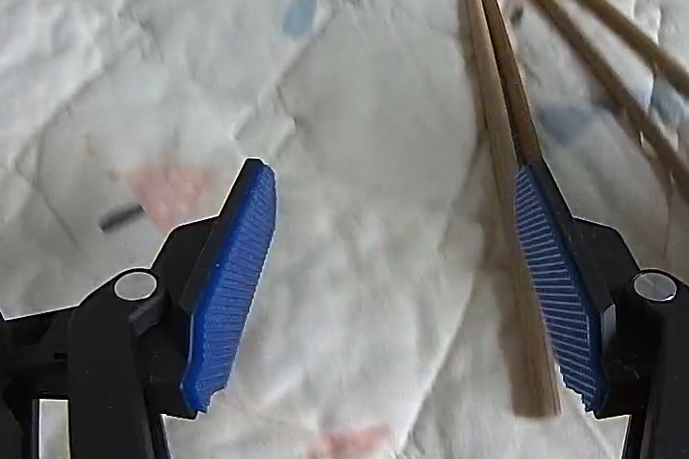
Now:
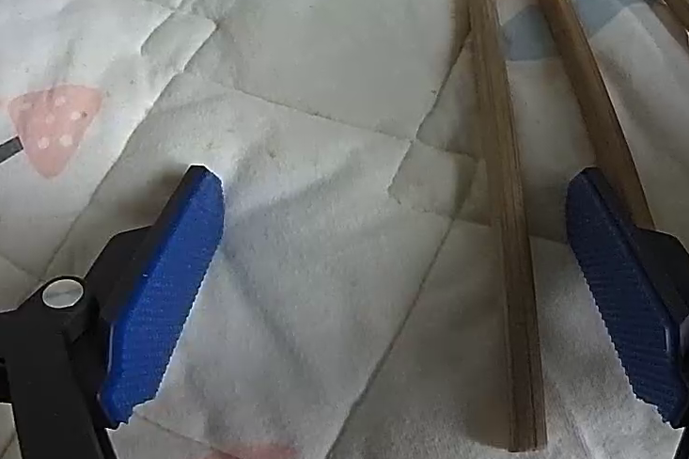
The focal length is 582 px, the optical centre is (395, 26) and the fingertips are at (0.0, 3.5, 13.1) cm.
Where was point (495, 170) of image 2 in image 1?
[510, 233]
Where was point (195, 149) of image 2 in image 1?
[292, 215]
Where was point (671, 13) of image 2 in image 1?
[629, 120]
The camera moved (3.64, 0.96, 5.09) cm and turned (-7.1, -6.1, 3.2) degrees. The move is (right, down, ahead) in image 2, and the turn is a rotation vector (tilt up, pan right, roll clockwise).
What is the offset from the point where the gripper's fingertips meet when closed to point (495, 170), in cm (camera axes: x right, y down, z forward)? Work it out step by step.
Same point in image 1: (510, 233)
Lens distortion: too large to triangulate
Depth ≈ 12.4 cm
Right of the camera = (x − centre x) × depth / focal length = (495 − 395) × 12.4 / 582 = 2.1 cm
Down from the camera = (y − centre y) × depth / focal length = (170 − 26) × 12.4 / 582 = 3.1 cm
From the fingertips = (right, down, depth) − fingertips = (2.1, 3.1, 12.4) − (0.0, 3.5, 13.1) = (2.1, -0.4, -0.7) cm
Between the fingers? maybe
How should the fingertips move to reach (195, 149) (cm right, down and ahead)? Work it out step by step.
Same point in image 1: (292, 215)
Lens distortion: small
Without the rotation = (292, 215) rotated by (7.1, 6.1, -3.2) degrees = (365, 140)
Disparity in x = 365 − 195 = 170 px
Pixels from centre = 365 − 395 = -30 px
Depth = (focal length × move right − pixels from centre × move ahead) / disparity = (582 × 3.64 − (-30) × 5.09) / 170 = (2118.48 − (-152.7)) / 170 = 2271.18 / 170 = 13.4 cm
Right of the camera ≈ -4.9 cm
Down from the camera ≈ 3.0 cm
From the fingertips = (right, down, depth) − fingertips = (-4.9, 3.0, 13.4) − (0.0, 3.5, 13.1) = (-4.9, -0.5, 0.3) cm
Between the fingers? maybe
